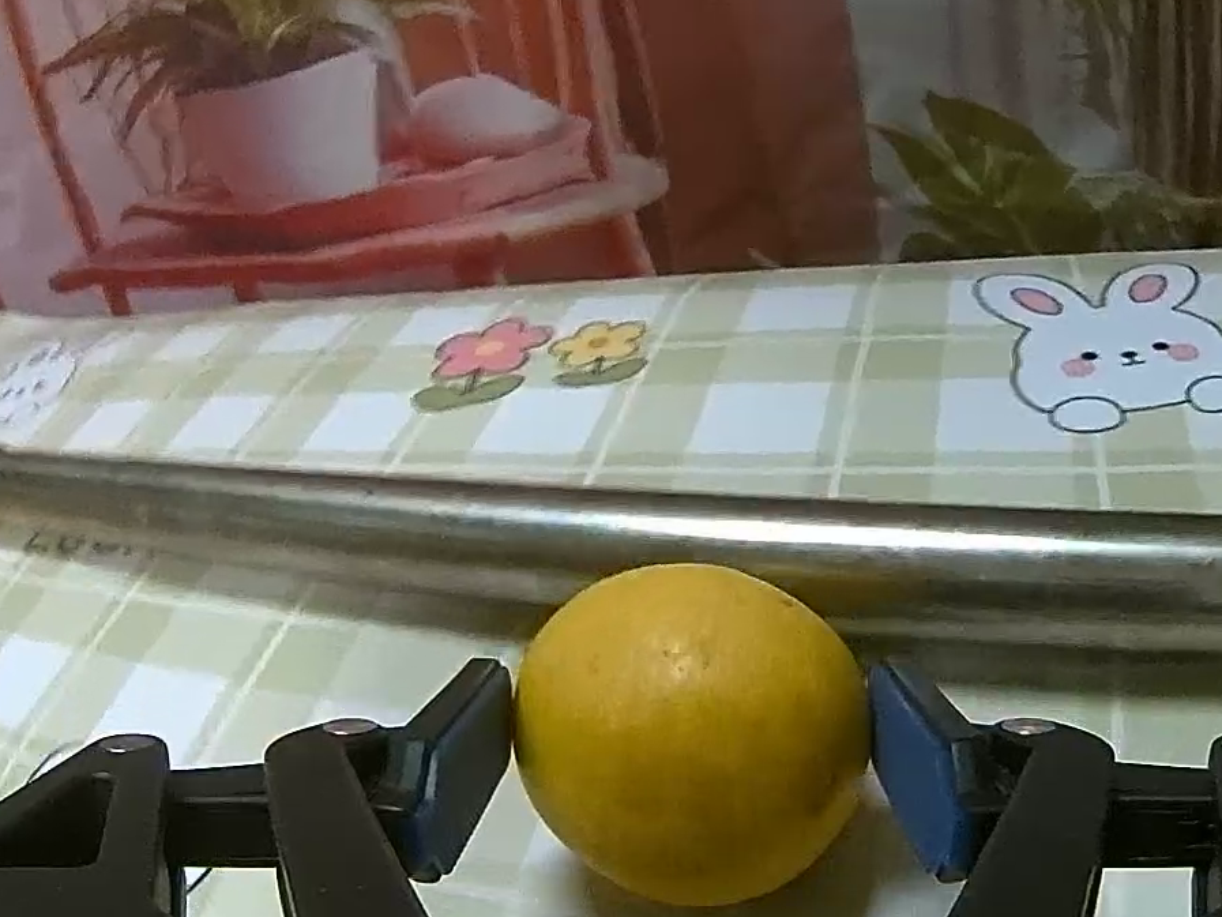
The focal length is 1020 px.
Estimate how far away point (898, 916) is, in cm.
15.9
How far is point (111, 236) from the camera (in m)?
0.63
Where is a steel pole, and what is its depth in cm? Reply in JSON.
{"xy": [875, 567], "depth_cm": 19.1}
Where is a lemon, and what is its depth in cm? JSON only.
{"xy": [694, 733], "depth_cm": 12.2}
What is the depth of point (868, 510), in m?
0.20
